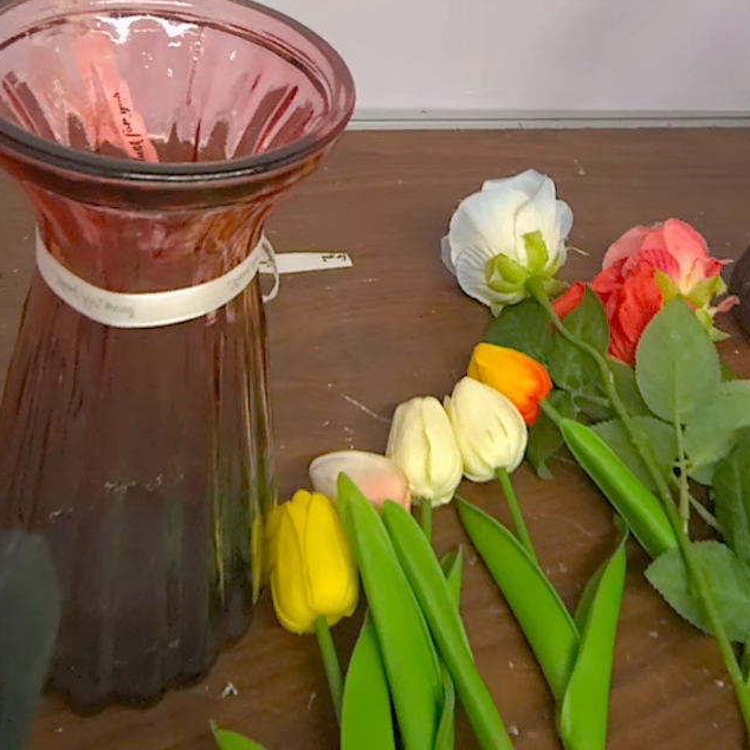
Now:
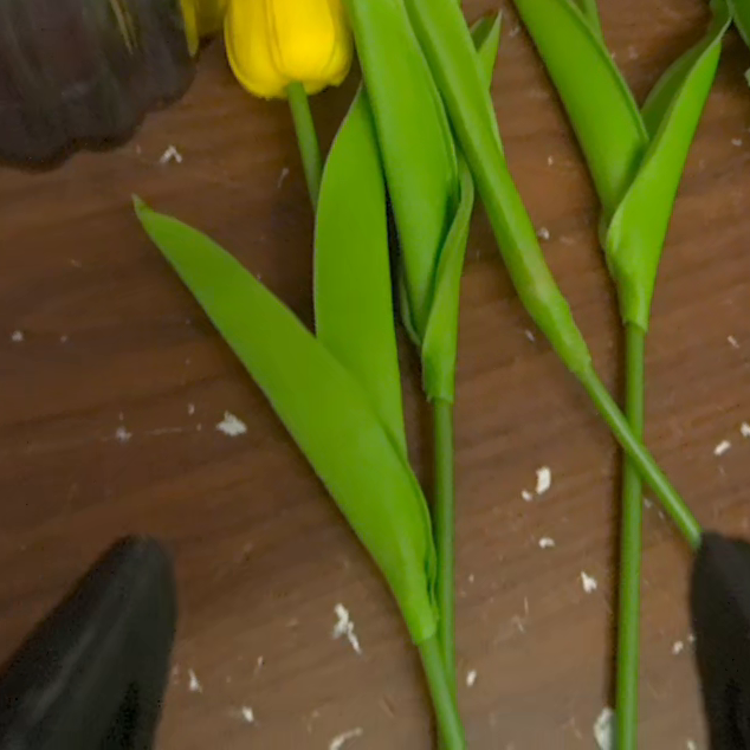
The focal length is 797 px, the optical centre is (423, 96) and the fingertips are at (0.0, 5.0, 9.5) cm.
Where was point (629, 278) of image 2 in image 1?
out of view
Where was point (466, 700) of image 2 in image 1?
out of view
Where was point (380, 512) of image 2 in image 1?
out of view
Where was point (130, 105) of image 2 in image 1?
[213, 647]
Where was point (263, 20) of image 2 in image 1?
[299, 571]
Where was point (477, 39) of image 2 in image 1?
[446, 569]
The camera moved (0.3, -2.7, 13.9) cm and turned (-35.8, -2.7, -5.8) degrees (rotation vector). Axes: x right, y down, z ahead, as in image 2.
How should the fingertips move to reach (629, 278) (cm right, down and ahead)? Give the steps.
In image 1: out of view, so can't triangulate
Depth by eye ≈ 22.5 cm
Right of the camera ≈ 5.8 cm
Down from the camera ≈ 4.8 cm
Offset = (right, down, depth) − fingertips = (5.8, 4.8, 22.5) − (0.0, 5.0, 9.5) = (5.8, -0.2, 13.0) cm
Between the fingers? no
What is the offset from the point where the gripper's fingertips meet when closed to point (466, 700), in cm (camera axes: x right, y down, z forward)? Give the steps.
In image 1: out of view, so can't triangulate
Depth by eye ≈ 18.2 cm
Right of the camera ≈ 1.0 cm
Down from the camera ≈ 12.9 cm
Offset = (right, down, depth) − fingertips = (1.0, 12.9, 18.2) − (0.0, 5.0, 9.5) = (1.0, 7.9, 8.7) cm
Between the fingers? no
